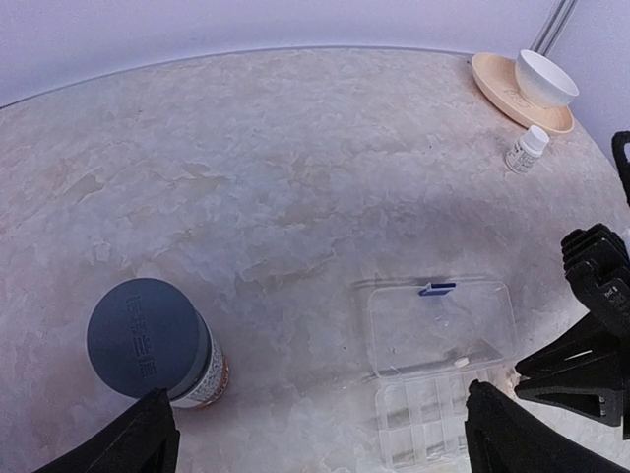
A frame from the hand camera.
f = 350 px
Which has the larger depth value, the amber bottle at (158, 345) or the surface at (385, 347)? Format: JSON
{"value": "surface at (385, 347)"}
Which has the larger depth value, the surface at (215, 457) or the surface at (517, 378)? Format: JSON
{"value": "surface at (517, 378)"}
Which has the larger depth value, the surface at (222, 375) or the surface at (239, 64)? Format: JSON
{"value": "surface at (239, 64)"}
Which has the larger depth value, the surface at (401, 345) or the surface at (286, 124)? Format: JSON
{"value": "surface at (286, 124)"}
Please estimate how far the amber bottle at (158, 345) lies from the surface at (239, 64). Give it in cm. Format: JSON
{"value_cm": 38.4}
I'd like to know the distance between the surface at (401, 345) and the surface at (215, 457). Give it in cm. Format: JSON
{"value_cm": 15.6}
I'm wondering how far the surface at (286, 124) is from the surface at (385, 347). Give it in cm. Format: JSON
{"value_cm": 24.1}
